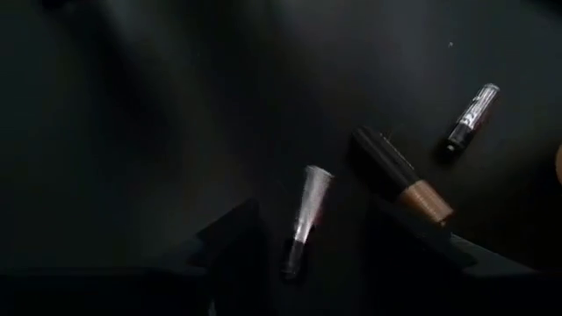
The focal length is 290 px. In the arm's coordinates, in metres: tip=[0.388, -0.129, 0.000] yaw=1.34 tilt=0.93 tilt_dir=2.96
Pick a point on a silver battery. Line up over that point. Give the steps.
Silver battery: pixel (306, 215)
Where the gripper would land: (310, 217)
Gap right in the image ~ -0.002 m
Gap up in the image ~ 0.001 m
Image right, in the arm's axes = (cos(yaw), sin(yaw)) = (cos(1.34), sin(1.34)) = (0.229, 0.973)
Image up, in the arm's axes = (-sin(yaw), cos(yaw)) = (-0.973, 0.229)
Move = gap right * image right + gap up * image up = -0.002 * (0.229, 0.973) + 0.001 * (-0.973, 0.229) = (-0.001, -0.002) m
New position = tip + move = (0.388, -0.129) + (-0.001, -0.002) = (0.387, -0.131) m
Length of the move = sqrt((-0.001)**2 + (-0.002)**2) = 0.002 m
Lined up already (within 0.02 m)? 0.002 < 0.02, so yes
